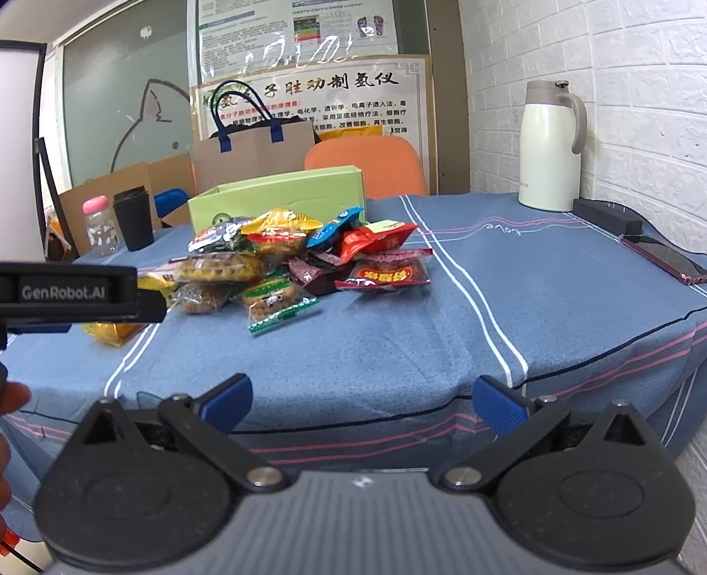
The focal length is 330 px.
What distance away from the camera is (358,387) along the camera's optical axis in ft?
0.679

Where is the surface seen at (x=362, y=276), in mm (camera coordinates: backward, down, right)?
(-296, -10, 8)

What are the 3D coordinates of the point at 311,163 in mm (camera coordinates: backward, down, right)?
(-965, -370, -128)

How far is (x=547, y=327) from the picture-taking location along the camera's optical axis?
23.5 cm

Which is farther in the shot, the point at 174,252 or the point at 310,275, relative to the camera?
the point at 174,252

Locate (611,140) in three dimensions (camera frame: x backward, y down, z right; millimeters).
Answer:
(-452, -282, 477)

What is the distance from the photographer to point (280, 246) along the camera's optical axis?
338 millimetres

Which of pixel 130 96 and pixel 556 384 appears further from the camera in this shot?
pixel 130 96

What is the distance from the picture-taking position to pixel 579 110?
0.432 meters

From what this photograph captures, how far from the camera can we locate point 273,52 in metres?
1.081

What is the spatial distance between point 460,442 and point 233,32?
152.0 cm

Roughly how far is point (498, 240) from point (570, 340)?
0.776 ft

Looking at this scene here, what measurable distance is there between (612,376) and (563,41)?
0.725 m

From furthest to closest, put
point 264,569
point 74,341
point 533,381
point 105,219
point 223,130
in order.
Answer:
point 223,130 > point 105,219 > point 74,341 > point 533,381 > point 264,569

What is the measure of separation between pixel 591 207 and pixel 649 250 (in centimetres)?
17.9

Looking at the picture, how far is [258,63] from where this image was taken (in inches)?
43.20

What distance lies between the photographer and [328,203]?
1.672 ft

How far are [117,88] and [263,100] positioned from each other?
30.96 inches

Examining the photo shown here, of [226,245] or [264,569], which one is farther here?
[226,245]

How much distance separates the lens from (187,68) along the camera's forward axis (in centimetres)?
109.7

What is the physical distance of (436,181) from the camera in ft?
4.343

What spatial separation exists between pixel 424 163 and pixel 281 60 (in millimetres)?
722

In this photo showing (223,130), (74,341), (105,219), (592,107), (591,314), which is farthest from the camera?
(223,130)
